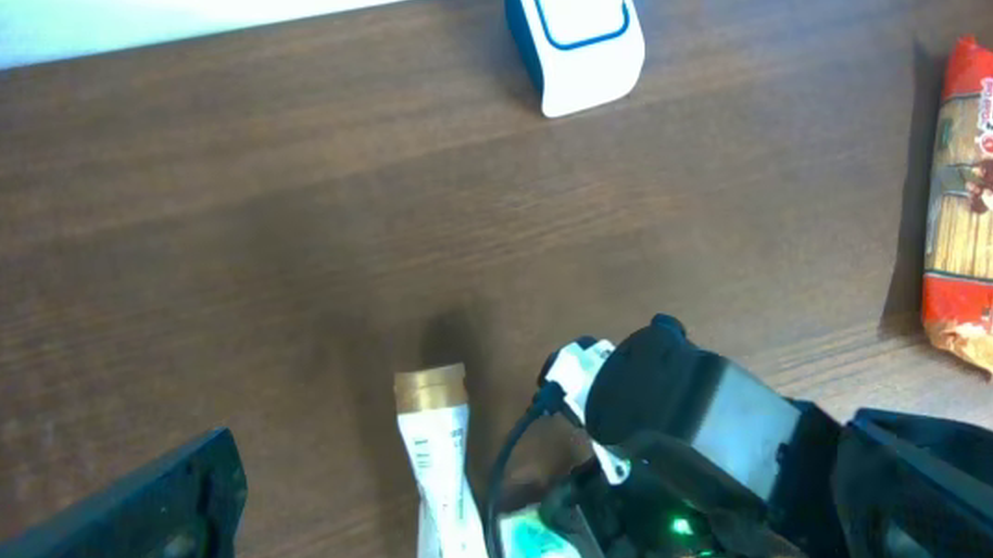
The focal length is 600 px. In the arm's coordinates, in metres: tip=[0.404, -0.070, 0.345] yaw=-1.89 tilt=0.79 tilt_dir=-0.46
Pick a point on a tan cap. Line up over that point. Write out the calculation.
Tan cap: at (427, 390)
Spot straight below the gripper: (470, 452)
Gap right in the image ≈ -0.031 m
Gap up in the image ≈ 0.037 m
Image right, in the arm's axes = (cos(yaw), sin(yaw)) = (cos(-1.89), sin(-1.89)) = (-0.314, -0.949)
Image up, in the arm's axes = (-sin(yaw), cos(yaw)) = (0.949, -0.314)
Move = gap right × image right + gap up × image up = -0.031 × (-0.314, -0.949) + 0.037 × (0.949, -0.314) = (0.045, 0.018) m
Goal = tip + move = (0.404, -0.070) + (0.045, 0.018) = (0.449, -0.052) m
Distance to move = √(0.045² + 0.018²) = 0.048 m
Lined up before the move (within 0.02 m)? 0.048 ≥ 0.02, so no
